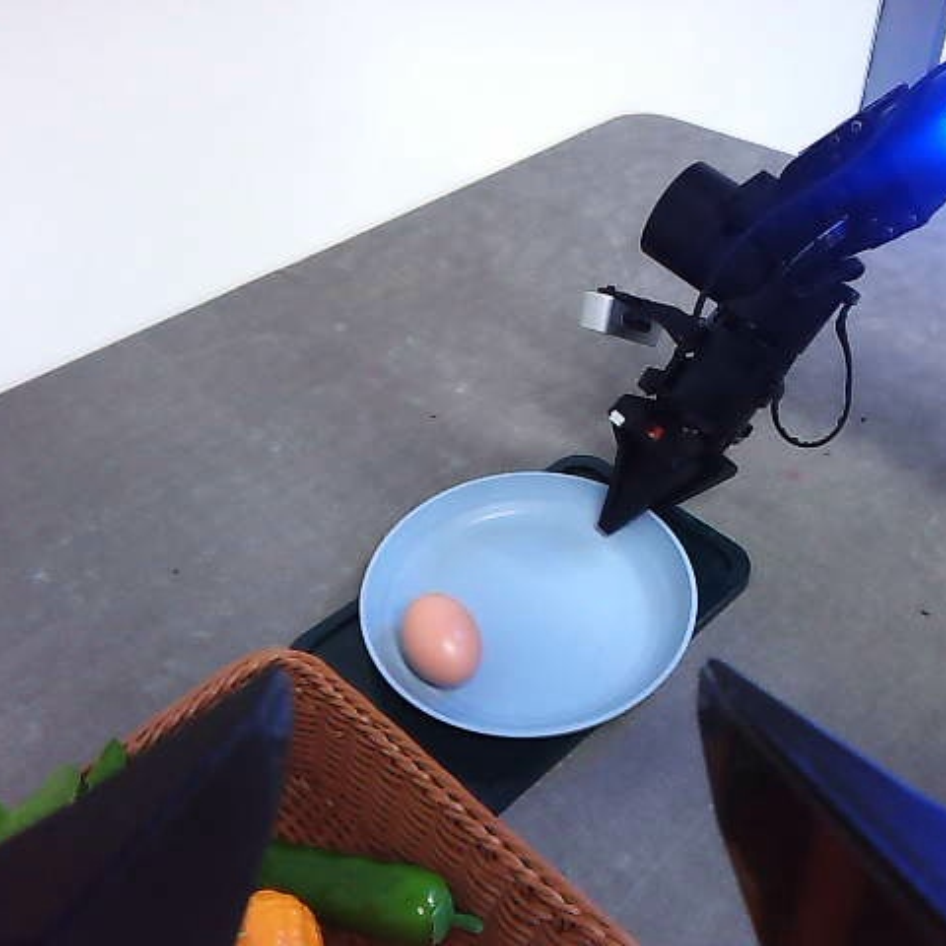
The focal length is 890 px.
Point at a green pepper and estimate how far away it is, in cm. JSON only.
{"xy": [355, 893], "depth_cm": 39.7}
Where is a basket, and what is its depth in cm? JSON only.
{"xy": [367, 771], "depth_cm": 44.2}
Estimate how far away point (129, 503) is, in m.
0.66
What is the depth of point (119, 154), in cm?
74.4
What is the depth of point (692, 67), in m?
1.23
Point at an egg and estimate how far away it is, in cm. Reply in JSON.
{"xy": [440, 639], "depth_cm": 50.4}
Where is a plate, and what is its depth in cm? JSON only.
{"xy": [582, 594], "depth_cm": 57.0}
